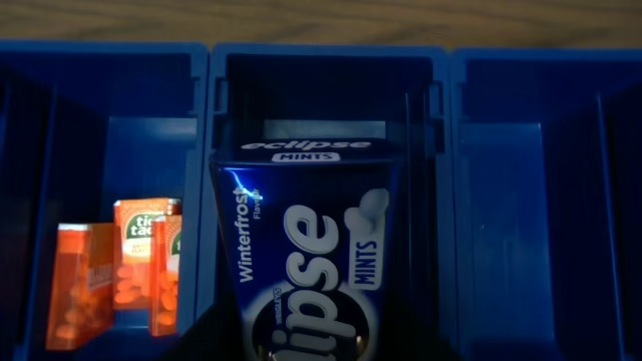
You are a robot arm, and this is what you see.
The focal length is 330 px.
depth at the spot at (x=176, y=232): 7.1 inches
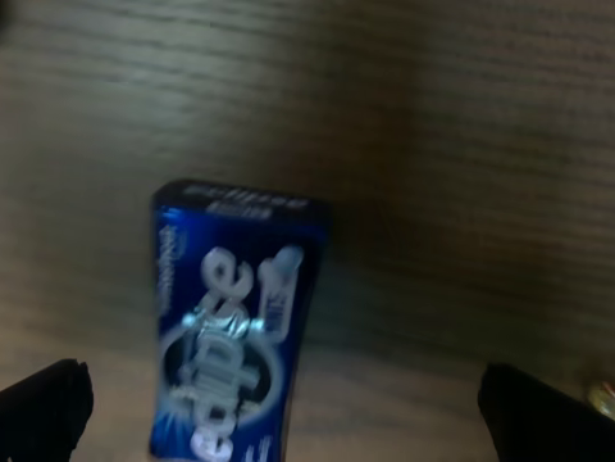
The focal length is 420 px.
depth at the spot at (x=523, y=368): 4.8 inches
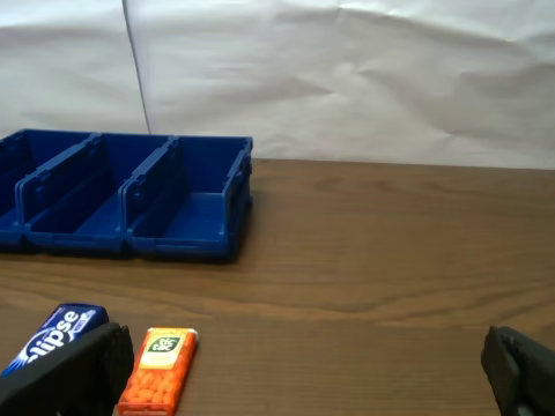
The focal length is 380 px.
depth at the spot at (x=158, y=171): 16.5 inches
